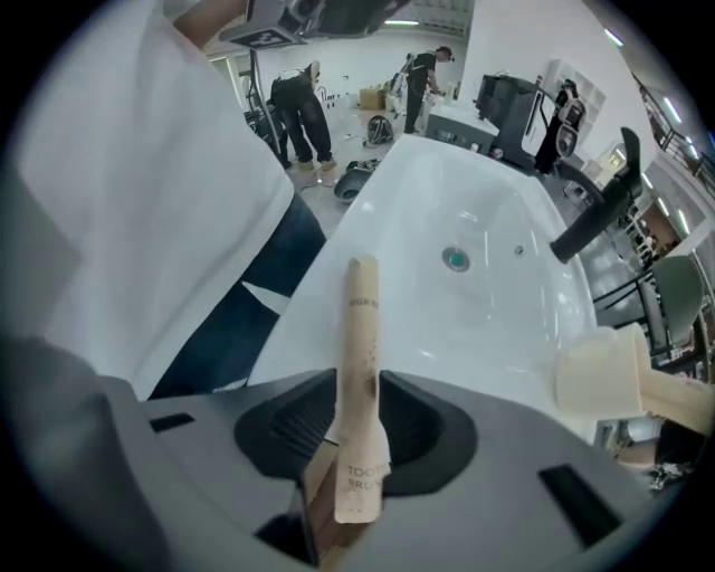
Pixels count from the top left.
[INFO] white ceramic sink (x, y): <492, 213>
[INFO] beige paper-wrapped toothbrush pixel: <360, 325>
[INFO] the point at <363, 358> camera depth: 11.5 cm
[INFO] closest between the point at <351, 152> and the point at <413, 143>: the point at <413, 143>
